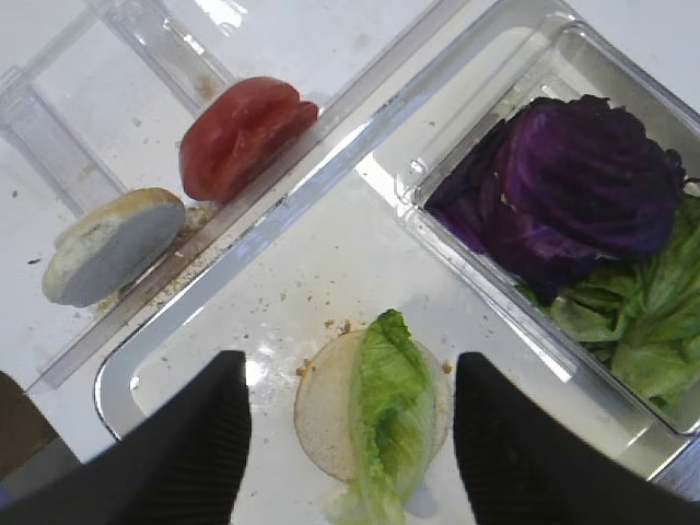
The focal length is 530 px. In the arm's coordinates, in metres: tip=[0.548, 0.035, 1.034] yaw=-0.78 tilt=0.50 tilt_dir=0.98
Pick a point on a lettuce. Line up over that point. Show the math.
Lettuce: at (392, 396)
Going straight down, the gripper lands at: (381, 343)
Gap right in the picture ≈ 0.006 m
Gap up in the picture ≈ -0.027 m
Picture right, in the arm's axes = (cos(yaw), sin(yaw)) = (cos(-0.78), sin(-0.78)) = (0.711, -0.703)
Picture up, in the arm's axes = (-sin(yaw), cos(yaw)) = (0.703, 0.711)
Move = gap right × picture right + gap up × picture up = 0.006 × (0.711, -0.703) + (-0.027) × (0.703, 0.711) = (-0.015, -0.023) m
Target = tip + move = (0.548, 0.035) + (-0.015, -0.023) = (0.533, 0.012) m
Length of the move = √((-0.015)² + (-0.023)²) = 0.027 m
Lined up already (within 0.02 m)? 0.027 ≥ 0.02, so no
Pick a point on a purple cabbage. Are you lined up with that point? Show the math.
Purple cabbage: at (564, 188)
Going straight down, the gripper lands at: (381, 343)
Gap right in the picture ≈ 0.098 m
Gap up in the picture ≈ 0.083 m
Picture right, in the arm's axes = (cos(yaw), sin(yaw)) = (cos(-0.78), sin(-0.78)) = (0.711, -0.703)
Picture up, in the arm's axes = (-sin(yaw), cos(yaw)) = (0.703, 0.711)
Move = gap right × picture right + gap up × picture up = 0.098 × (0.711, -0.703) + 0.083 × (0.703, 0.711) = (0.128, -0.010) m
Target = tip + move = (0.548, 0.035) + (0.128, -0.010) = (0.676, 0.025) m
Length of the move = √(0.128² + (-0.010)²) = 0.128 m
Lined up (within 0.02 m)? 0.128 ≥ 0.02, so no
